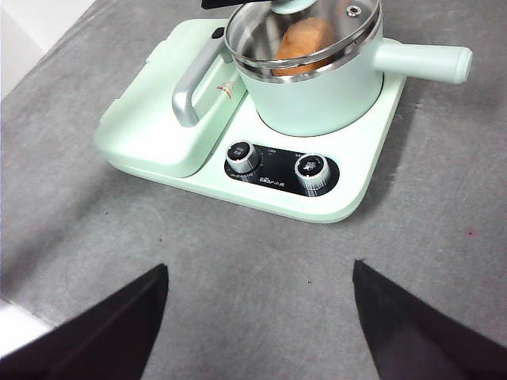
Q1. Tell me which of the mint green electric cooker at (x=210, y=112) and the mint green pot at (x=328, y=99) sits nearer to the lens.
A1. the mint green pot

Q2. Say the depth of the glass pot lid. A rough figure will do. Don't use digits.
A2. thirty-seven centimetres

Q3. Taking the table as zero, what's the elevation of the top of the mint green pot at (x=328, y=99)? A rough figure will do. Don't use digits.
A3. fourteen centimetres

